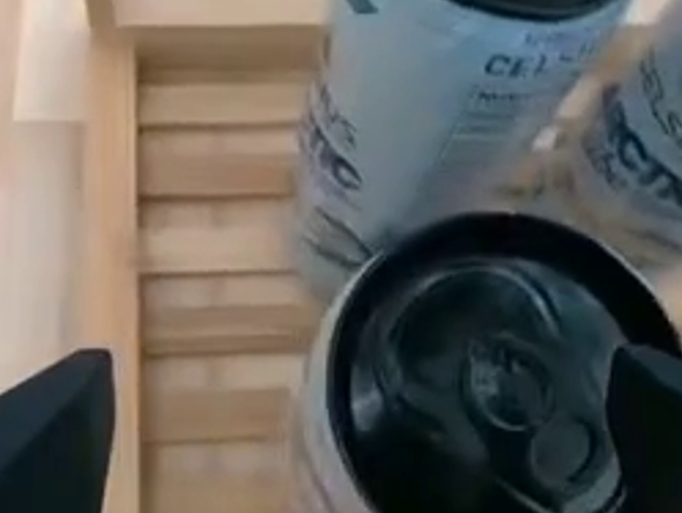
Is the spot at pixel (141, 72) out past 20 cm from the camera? Yes
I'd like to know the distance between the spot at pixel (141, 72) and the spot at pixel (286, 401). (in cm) ~12.6 cm
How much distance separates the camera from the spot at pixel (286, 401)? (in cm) ~28.4 cm
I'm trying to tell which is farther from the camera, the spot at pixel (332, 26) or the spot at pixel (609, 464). The spot at pixel (332, 26)
